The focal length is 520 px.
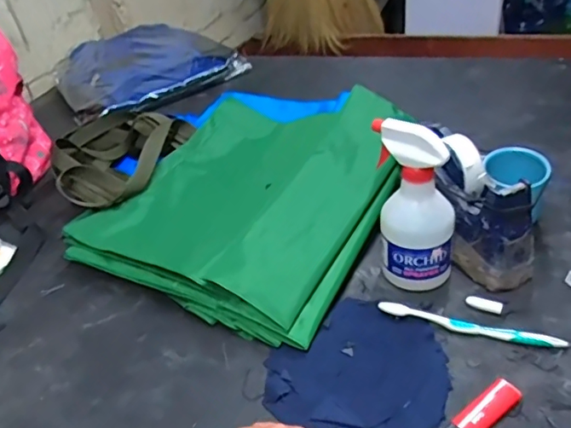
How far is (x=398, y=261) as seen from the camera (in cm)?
57.7

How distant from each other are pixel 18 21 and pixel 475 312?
1.16 meters

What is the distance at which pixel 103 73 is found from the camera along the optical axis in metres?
1.19

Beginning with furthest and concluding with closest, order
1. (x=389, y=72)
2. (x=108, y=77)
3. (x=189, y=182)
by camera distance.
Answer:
1. (x=108, y=77)
2. (x=389, y=72)
3. (x=189, y=182)

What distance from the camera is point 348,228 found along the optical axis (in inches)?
24.61

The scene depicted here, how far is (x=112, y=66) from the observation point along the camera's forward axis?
1217 mm

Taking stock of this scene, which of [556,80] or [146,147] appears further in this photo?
[556,80]

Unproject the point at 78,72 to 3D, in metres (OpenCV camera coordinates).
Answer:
(-0.479, -0.327, 1.216)

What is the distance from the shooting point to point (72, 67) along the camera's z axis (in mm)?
1238

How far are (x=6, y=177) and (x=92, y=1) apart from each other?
776 millimetres

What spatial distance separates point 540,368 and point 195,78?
2.888 feet

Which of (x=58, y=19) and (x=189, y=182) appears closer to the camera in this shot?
(x=189, y=182)

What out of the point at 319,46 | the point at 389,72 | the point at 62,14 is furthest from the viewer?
the point at 319,46

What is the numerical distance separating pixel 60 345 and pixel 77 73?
809 millimetres

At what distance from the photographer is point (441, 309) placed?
1.861ft

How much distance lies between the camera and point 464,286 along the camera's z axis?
596mm

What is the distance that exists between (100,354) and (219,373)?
144mm

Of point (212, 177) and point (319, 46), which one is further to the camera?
point (319, 46)

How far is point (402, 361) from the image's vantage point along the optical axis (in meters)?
0.52

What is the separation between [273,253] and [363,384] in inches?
6.69

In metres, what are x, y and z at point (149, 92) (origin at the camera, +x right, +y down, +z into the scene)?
(-0.283, -0.253, 1.094)

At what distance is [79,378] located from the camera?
559 mm

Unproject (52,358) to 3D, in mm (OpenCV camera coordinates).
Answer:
(-260, 161, 586)
